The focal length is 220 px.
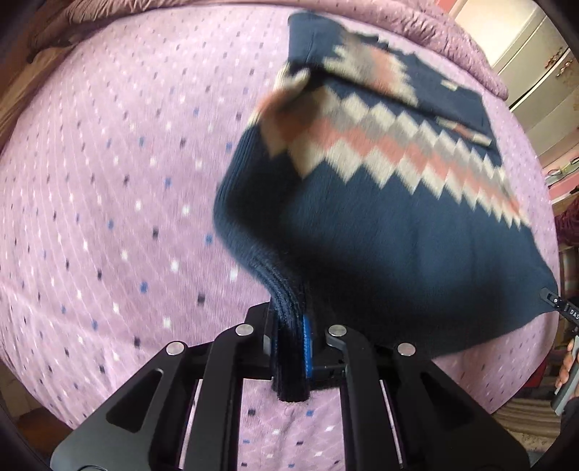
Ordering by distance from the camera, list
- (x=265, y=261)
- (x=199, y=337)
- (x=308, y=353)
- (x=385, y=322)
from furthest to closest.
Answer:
(x=385, y=322), (x=199, y=337), (x=265, y=261), (x=308, y=353)

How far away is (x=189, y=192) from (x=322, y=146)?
142 mm

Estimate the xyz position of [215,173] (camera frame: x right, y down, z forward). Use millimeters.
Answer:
(-71, -57, 203)

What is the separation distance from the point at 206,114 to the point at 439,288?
326 mm

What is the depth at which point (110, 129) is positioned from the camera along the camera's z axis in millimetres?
197

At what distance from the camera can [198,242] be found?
18.2cm

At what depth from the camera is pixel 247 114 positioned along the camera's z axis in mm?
233

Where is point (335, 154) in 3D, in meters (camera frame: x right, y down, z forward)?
(0.048, -0.081, 0.222)

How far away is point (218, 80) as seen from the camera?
0.245 meters

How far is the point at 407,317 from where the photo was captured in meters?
0.183

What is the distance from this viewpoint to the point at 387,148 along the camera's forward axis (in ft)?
0.799

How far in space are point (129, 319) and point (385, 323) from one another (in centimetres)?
22.9

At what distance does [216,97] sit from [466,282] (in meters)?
0.384

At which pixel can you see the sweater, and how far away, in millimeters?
(379, 224), 206 millimeters

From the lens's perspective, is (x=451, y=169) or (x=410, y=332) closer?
(x=410, y=332)

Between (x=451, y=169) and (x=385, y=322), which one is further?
(x=451, y=169)

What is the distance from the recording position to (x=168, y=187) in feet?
0.624

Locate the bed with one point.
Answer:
(109, 180)

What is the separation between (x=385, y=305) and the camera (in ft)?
0.601
